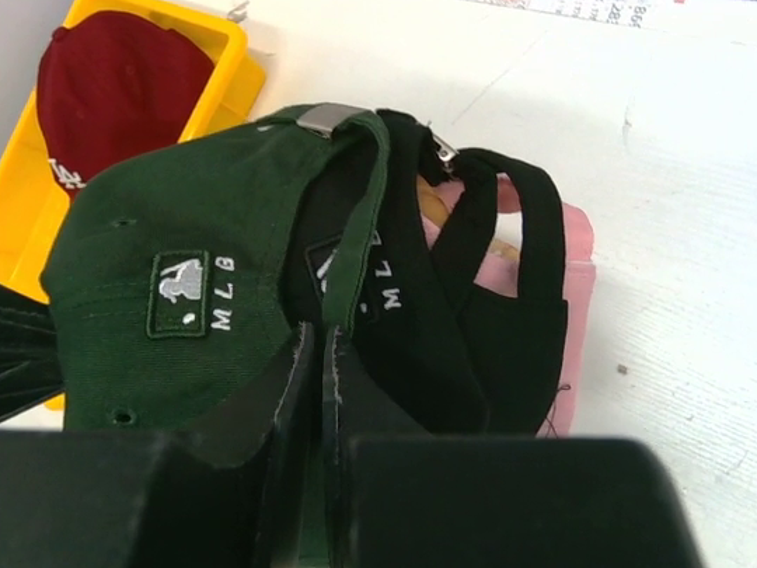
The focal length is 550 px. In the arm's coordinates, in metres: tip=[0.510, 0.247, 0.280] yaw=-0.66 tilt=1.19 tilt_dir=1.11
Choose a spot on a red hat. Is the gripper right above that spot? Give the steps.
Red hat: at (124, 80)
Where the gripper would land: (503, 388)
Gap right in the picture: about -0.293 m
Gap up in the picture: about 0.268 m
Picture right, in the arm's axes = (cos(yaw), sin(yaw)) = (cos(-0.66), sin(-0.66)) = (0.790, -0.613)
Picture up, in the arm's axes = (-sin(yaw), cos(yaw)) = (0.613, 0.790)
Move = gap right * picture right + gap up * picture up = -0.293 * (0.790, -0.613) + 0.268 * (0.613, 0.790) = (-0.067, 0.391) m
Goal = tip + move = (0.510, 0.247) + (-0.067, 0.391) = (0.443, 0.638) m
Length of the move = sqrt((-0.067)^2 + 0.391^2) = 0.397 m
Lined up (within 0.02 m)? 0.397 >= 0.02, so no
